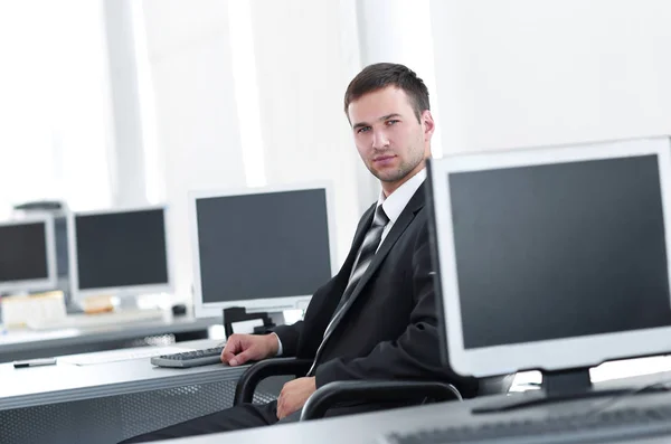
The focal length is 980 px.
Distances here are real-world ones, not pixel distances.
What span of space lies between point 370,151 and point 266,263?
969 mm

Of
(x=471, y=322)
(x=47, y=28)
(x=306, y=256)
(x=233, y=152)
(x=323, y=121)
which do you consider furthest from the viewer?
(x=47, y=28)

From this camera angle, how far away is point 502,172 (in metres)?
1.78

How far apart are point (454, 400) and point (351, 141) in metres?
2.49

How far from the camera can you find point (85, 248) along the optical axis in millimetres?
5012

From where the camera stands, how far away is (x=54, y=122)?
307 inches

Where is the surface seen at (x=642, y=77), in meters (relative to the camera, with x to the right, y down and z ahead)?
(0.81, -0.38, 2.59)

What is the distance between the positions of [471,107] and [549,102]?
506mm

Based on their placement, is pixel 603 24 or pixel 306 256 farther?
pixel 306 256

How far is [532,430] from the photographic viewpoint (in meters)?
1.52

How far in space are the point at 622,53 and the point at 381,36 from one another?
1507 millimetres

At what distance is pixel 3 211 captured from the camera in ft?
25.7

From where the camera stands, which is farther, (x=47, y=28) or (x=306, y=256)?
(x=47, y=28)

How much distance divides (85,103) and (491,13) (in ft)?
17.3

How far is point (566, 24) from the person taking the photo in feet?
9.41

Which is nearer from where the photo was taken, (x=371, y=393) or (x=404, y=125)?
(x=371, y=393)

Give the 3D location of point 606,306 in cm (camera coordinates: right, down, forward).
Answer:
(49, 15, 178)

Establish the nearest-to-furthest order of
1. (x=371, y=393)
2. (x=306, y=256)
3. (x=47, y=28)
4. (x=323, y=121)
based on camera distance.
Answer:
1. (x=371, y=393)
2. (x=306, y=256)
3. (x=323, y=121)
4. (x=47, y=28)

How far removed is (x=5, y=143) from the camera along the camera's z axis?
7.82 metres

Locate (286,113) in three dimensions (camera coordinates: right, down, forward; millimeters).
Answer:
(-253, -564, 5109)

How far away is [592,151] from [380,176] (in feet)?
3.08

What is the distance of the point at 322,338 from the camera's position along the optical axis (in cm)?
278

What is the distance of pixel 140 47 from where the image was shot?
749cm
